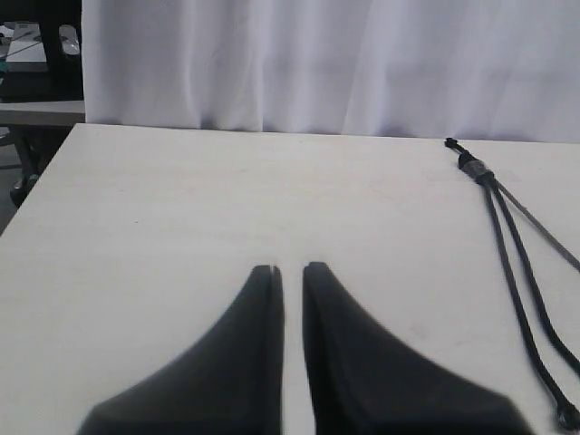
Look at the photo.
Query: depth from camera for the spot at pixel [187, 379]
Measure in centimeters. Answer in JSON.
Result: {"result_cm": 6.4}
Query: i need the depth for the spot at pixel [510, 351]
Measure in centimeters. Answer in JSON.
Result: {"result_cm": 39.3}
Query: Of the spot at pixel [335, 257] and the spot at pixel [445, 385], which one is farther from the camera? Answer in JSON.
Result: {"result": "spot at pixel [335, 257]"}
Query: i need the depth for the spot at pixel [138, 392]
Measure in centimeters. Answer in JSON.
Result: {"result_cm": 6.0}
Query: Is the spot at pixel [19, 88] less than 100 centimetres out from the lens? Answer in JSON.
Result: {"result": true}
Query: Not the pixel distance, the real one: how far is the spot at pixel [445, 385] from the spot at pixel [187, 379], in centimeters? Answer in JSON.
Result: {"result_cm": 3.6}
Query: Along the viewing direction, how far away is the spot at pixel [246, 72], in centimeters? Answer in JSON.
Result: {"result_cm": 63.8}
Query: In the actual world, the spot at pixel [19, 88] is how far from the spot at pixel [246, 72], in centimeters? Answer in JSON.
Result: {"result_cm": 38.5}
